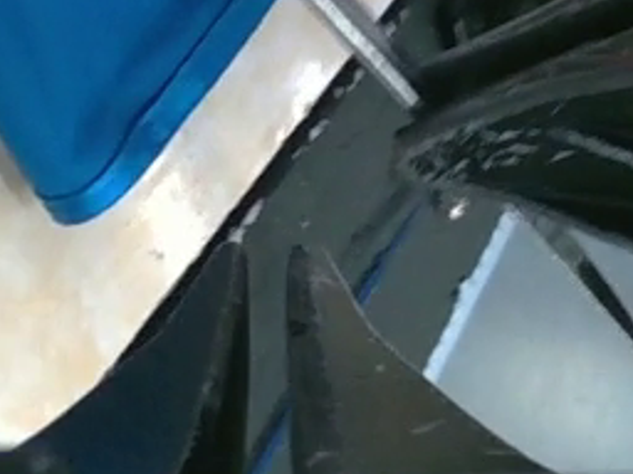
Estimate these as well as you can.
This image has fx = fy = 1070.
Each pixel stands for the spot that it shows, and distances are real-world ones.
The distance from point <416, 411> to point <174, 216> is 18.5cm.
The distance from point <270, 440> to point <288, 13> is 21.4cm.
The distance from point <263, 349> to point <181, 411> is 1.8cm.
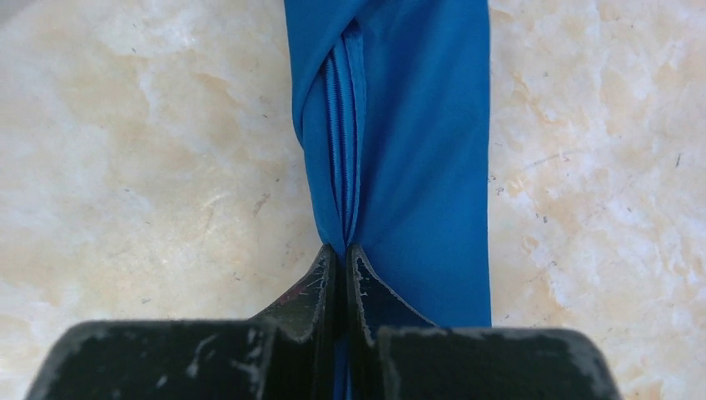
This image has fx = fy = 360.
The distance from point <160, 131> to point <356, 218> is 8.7cm.
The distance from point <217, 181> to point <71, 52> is 7.4cm.
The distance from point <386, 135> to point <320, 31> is 5.0cm.
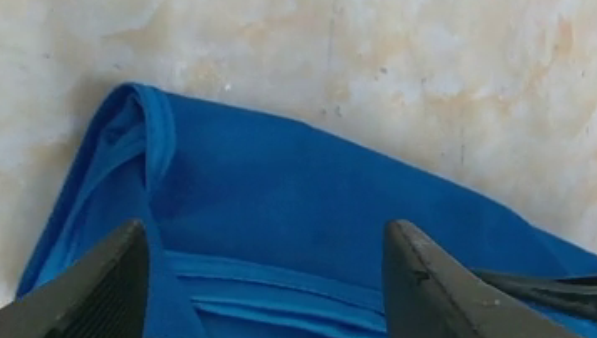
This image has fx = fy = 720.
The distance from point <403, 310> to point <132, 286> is 4.8cm.
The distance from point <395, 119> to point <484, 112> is 5.2cm.
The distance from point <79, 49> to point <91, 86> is 1.3cm.
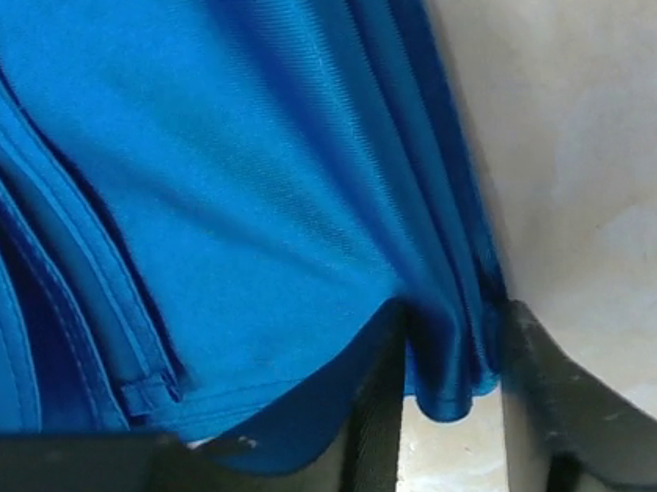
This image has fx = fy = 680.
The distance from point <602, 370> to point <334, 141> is 8.0cm.
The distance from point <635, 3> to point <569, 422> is 7.6cm.
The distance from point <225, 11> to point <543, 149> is 6.5cm.
